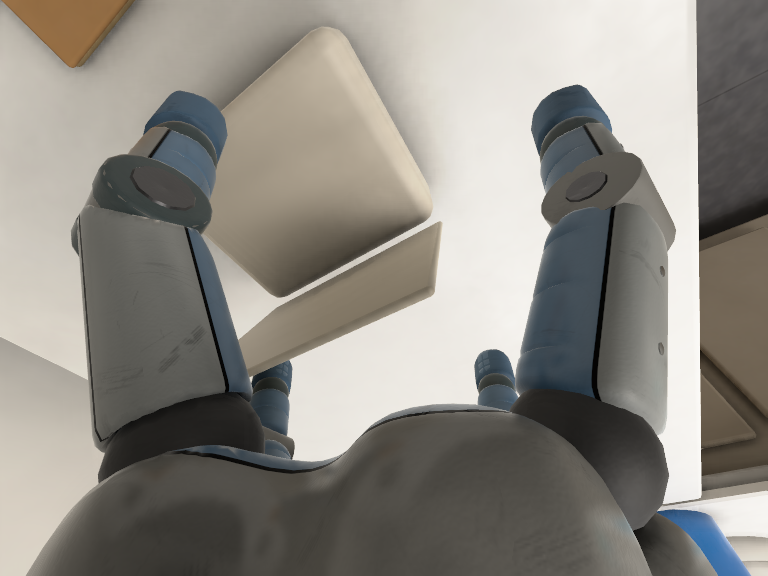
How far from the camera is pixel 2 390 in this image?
452 mm

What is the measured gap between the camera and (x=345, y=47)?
17.2cm

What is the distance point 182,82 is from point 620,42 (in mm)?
288

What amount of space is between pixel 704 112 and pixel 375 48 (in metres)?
1.379

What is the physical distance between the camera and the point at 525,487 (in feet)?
0.092

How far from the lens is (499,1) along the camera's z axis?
0.621 ft

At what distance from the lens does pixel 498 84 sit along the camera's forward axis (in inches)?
8.49

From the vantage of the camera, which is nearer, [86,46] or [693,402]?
[86,46]

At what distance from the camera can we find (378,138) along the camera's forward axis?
19.2cm

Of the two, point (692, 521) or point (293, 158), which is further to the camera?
point (692, 521)

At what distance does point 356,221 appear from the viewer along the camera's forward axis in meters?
0.226

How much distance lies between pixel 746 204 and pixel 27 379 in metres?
2.107

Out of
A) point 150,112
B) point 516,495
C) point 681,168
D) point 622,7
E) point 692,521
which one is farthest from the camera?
point 692,521

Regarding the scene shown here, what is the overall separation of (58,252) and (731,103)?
1.665 m

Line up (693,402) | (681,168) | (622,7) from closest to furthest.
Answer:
(622,7) → (681,168) → (693,402)

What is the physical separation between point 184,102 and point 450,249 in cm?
23.5

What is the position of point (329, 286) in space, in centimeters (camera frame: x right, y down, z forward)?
(-3.8, -0.1, 22.3)

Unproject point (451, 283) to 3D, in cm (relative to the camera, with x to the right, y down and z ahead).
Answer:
(6.9, -0.5, 32.4)

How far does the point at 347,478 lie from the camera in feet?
0.108

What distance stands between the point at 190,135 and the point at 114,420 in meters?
0.081

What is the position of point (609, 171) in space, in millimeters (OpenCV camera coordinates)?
(49, -25, 69)

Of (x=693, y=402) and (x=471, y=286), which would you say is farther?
(x=693, y=402)

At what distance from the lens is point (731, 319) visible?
0.942 metres
